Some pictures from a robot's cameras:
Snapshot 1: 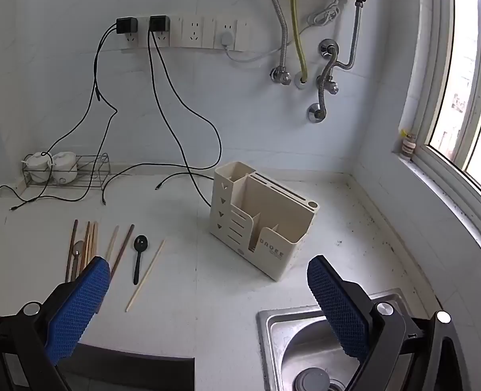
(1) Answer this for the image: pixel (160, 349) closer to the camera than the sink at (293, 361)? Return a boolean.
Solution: true
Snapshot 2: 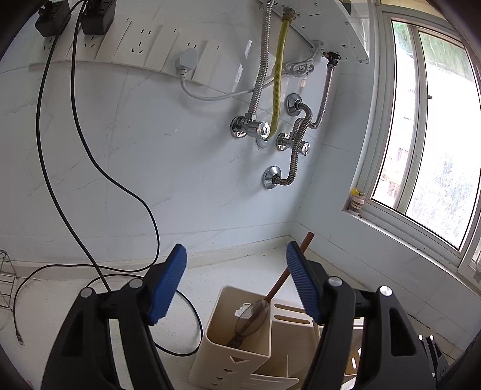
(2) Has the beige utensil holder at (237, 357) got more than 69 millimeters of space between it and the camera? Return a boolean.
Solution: true
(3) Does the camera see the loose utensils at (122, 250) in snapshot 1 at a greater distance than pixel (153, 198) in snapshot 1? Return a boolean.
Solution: false
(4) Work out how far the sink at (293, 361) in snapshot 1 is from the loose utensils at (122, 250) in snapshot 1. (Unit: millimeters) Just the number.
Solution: 470
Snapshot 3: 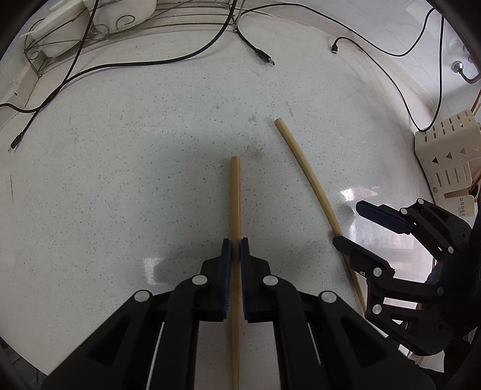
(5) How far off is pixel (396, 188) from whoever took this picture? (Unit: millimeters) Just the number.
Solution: 187
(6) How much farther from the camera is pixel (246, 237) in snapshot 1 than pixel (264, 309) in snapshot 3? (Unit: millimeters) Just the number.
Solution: 437
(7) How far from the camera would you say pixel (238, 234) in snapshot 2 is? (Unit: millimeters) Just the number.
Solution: 506
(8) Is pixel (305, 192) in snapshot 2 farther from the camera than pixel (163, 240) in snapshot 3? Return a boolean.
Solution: true
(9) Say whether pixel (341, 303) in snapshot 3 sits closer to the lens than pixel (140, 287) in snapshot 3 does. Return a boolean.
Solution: true
